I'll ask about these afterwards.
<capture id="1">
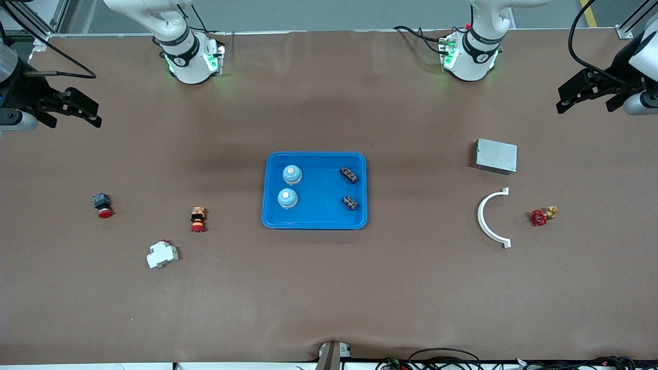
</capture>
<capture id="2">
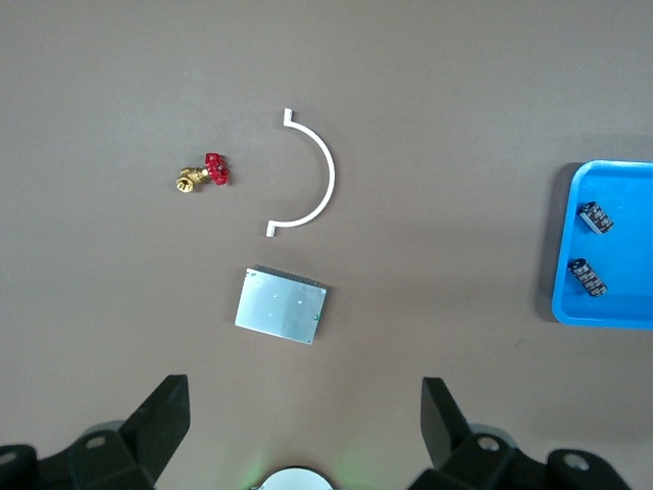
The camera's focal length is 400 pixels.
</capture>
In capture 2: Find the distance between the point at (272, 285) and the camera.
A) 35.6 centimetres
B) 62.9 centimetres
B)
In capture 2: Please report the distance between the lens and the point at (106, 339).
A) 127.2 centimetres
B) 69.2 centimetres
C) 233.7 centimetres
B)
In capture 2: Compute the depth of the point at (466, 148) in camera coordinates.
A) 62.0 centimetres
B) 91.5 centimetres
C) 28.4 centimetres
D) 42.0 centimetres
A)
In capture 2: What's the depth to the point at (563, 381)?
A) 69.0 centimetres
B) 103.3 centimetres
A)
